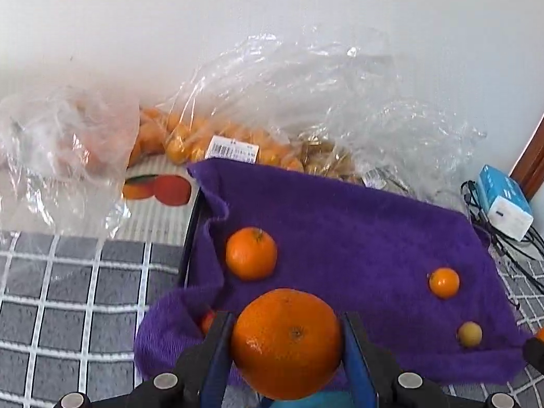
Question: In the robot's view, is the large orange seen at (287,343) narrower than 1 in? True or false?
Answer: False

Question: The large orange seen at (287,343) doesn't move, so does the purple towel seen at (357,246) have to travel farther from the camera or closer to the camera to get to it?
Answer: closer

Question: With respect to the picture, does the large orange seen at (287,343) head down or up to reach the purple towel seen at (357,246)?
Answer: up

